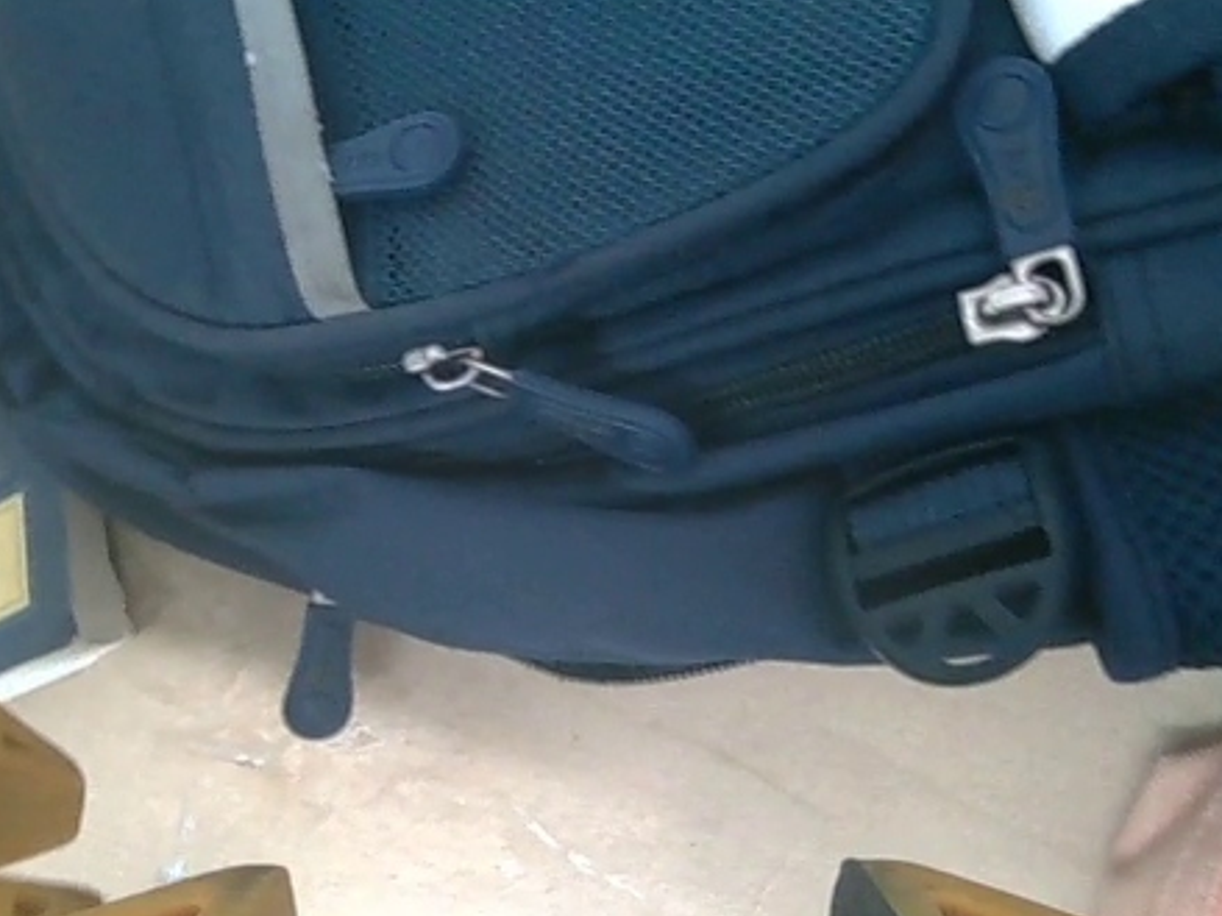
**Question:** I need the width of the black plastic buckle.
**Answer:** About 3.2 cm

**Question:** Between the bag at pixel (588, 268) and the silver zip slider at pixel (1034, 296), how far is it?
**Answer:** About 6.1 cm

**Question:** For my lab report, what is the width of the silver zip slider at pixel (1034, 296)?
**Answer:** About 1.1 cm

